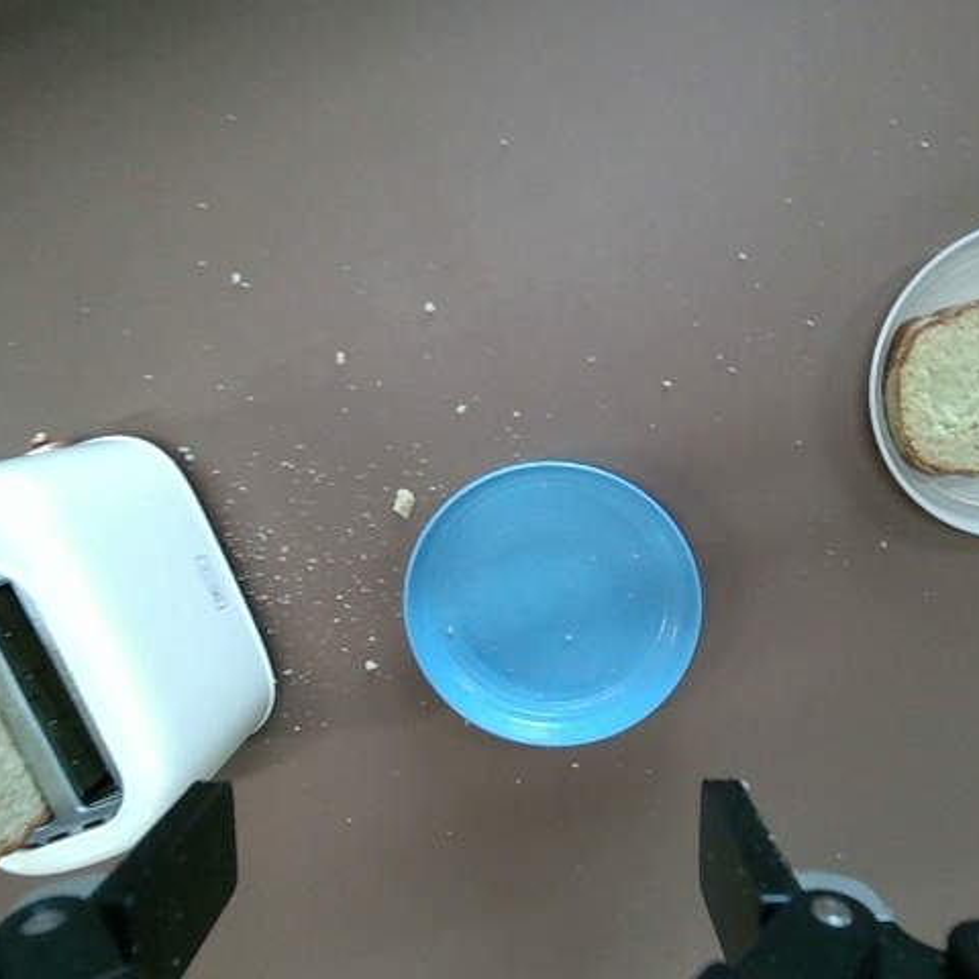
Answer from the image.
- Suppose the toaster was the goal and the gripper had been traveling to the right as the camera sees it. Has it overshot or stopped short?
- overshot
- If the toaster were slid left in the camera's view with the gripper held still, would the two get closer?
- no
